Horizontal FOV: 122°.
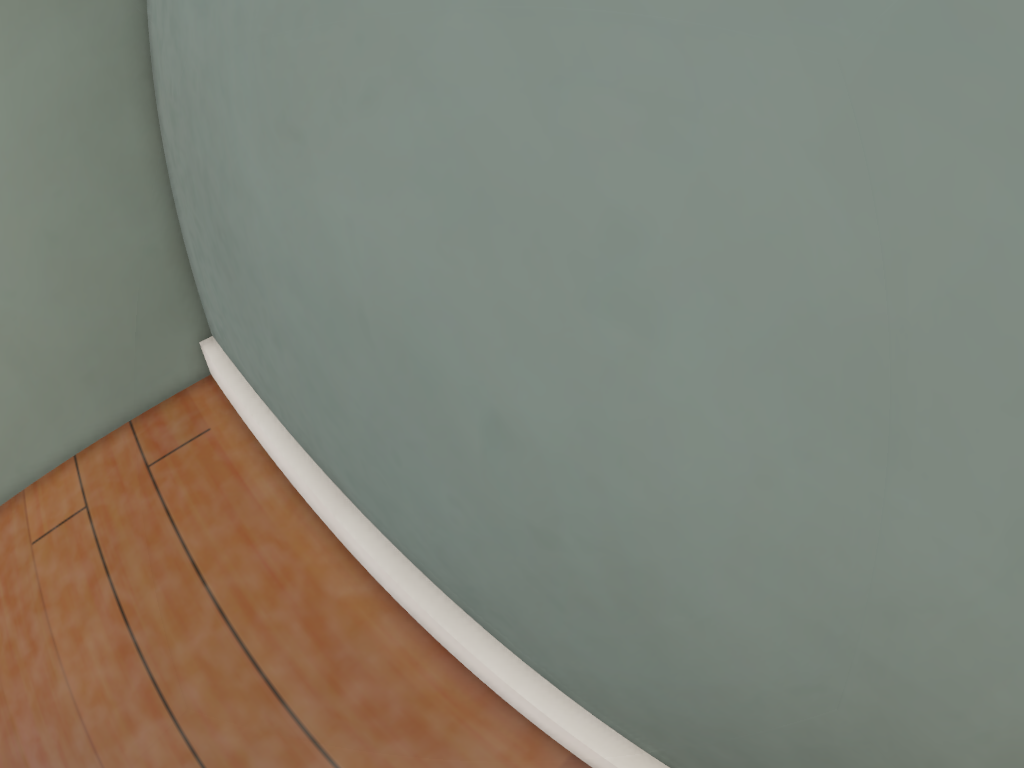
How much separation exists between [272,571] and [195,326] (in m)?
0.499

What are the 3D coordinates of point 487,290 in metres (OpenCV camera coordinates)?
(-0.011, -0.042, 0.213)

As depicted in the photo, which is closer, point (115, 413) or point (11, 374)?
point (11, 374)

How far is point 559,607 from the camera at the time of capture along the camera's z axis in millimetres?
318

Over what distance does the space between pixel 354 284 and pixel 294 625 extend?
46.0 centimetres

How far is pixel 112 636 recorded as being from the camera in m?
0.433

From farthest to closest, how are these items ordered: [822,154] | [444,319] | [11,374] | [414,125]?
[11,374] > [444,319] > [414,125] > [822,154]

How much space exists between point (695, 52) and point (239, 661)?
26.90 inches

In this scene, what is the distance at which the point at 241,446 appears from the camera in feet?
2.356

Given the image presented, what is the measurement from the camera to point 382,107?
20.0 cm

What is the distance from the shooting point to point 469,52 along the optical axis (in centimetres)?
15.3

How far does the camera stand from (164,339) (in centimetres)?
72.6

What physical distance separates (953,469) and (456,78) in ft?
0.738

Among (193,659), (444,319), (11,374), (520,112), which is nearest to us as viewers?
(520,112)

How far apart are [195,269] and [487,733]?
0.817 metres

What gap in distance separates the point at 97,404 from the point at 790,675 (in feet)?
3.368

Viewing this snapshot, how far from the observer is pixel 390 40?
174 mm

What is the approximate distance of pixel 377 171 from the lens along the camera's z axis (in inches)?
8.89

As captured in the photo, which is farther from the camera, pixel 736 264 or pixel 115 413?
pixel 115 413

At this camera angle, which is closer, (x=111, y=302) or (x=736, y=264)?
(x=736, y=264)

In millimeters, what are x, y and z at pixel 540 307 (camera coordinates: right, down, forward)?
(12, -31, 196)

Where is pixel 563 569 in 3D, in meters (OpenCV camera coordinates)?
(0.032, 0.117, 0.287)

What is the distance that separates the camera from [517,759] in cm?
41.8
